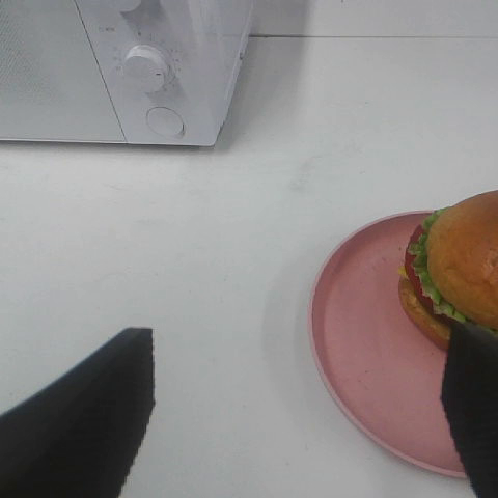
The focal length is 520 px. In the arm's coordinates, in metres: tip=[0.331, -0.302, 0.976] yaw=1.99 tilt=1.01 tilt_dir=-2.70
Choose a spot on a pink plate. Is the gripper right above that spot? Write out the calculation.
Pink plate: at (380, 368)
Where the gripper would land: below the picture
Gap right in the picture ≈ 0.058 m
Gap up in the picture ≈ 0.099 m
Picture right, in the arm's axes = (cos(yaw), sin(yaw)) = (cos(1.99), sin(1.99)) = (-0.407, 0.913)
Picture up, in the arm's axes = (-sin(yaw), cos(yaw)) = (-0.913, -0.407)
Move = gap right × picture right + gap up × picture up = 0.058 × (-0.407, 0.913) + 0.099 × (-0.913, -0.407) = (-0.114, 0.013) m
Goal = tip + move = (0.331, -0.302) + (-0.114, 0.013) = (0.217, -0.289) m
Length of the move = √((-0.114)² + 0.013²) = 0.115 m
Lined up (within 0.02 m)? 0.115 ≥ 0.02, so no
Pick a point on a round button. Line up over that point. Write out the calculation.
Round button: at (164, 119)
Where the gripper would land: below the picture
Gap right in the picture ≈ -0.128 m
Gap up in the picture ≈ 0.341 m
Picture right, in the arm's axes = (cos(yaw), sin(yaw)) = (cos(1.99), sin(1.99)) = (-0.407, 0.913)
Picture up, in the arm's axes = (-sin(yaw), cos(yaw)) = (-0.913, -0.407)
Move = gap right × picture right + gap up × picture up = -0.128 × (-0.407, 0.913) + 0.341 × (-0.913, -0.407) = (-0.259, -0.256) m
Goal = tip + move = (0.331, -0.302) + (-0.259, -0.256) = (0.072, -0.558) m
Length of the move = √((-0.259)² + (-0.256)²) = 0.364 m
Already lined up (within 0.02 m)? 0.364 ≥ 0.02, so no
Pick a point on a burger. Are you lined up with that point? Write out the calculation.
Burger: at (496, 261)
Where the gripper would land: below the picture
Gap right in the picture ≈ 0.118 m
Gap up in the picture ≈ 0.123 m
Picture right, in the arm's axes = (cos(yaw), sin(yaw)) = (cos(1.99), sin(1.99)) = (-0.407, 0.913)
Picture up, in the arm's axes = (-sin(yaw), cos(yaw)) = (-0.913, -0.407)
Move = gap right × picture right + gap up × picture up = 0.118 × (-0.407, 0.913) + 0.123 × (-0.913, -0.407) = (-0.160, 0.058) m
Goal = tip + move = (0.331, -0.302) + (-0.160, 0.058) = (0.171, -0.244) m
Length of the move = √((-0.160)² + 0.058²) = 0.170 m
Lined up (within 0.02 m)? 0.170 ≥ 0.02, so no
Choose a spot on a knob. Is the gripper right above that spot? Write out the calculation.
Knob: at (145, 62)
Where the gripper would land: below the picture
Gap right in the picture ≈ -0.127 m
Gap up in the picture ≈ 0.330 m
Picture right, in the arm's axes = (cos(yaw), sin(yaw)) = (cos(1.99), sin(1.99)) = (-0.407, 0.913)
Picture up, in the arm's axes = (-sin(yaw), cos(yaw)) = (-0.913, -0.407)
Move = gap right × picture right + gap up × picture up = -0.127 × (-0.407, 0.913) + 0.330 × (-0.913, -0.407) = (-0.250, -0.250) m
Goal = tip + move = (0.331, -0.302) + (-0.250, -0.250) = (0.081, -0.552) m
Length of the move = √((-0.250)² + (-0.250)²) = 0.354 m
Lined up (within 0.02 m)? 0.354 ≥ 0.02, so no
